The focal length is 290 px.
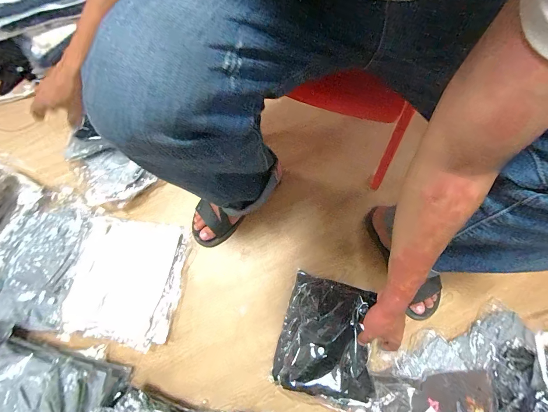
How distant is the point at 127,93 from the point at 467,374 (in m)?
0.757

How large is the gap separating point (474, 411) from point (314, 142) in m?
0.678

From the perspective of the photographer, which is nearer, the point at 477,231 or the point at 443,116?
the point at 443,116

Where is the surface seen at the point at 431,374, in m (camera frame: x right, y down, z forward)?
(0.329, 0.349, 0.580)

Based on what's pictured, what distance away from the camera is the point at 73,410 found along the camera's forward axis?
506 millimetres

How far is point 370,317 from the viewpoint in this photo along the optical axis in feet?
1.573

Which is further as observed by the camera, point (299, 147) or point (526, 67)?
point (299, 147)

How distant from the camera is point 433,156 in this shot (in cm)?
30.6

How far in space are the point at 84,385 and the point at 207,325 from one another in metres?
0.230

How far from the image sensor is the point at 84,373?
0.521m

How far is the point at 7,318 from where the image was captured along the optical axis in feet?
2.046

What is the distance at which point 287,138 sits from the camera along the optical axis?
0.740 m

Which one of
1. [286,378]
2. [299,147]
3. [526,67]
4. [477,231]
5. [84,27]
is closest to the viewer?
[526,67]

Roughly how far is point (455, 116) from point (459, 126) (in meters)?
0.011

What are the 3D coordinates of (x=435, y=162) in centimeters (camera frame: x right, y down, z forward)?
(17.7, -4.7, 30.7)

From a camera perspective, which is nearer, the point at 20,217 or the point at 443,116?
the point at 443,116

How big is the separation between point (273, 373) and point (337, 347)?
0.146 m

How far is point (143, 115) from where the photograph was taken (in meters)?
0.233

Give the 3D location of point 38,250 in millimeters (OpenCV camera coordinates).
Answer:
(-498, 95, 633)

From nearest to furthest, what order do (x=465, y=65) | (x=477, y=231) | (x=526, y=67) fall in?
1. (x=526, y=67)
2. (x=465, y=65)
3. (x=477, y=231)

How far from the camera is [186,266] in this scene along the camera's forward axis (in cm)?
66.9

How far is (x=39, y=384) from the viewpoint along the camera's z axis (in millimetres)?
491

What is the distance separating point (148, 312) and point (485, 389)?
706 mm
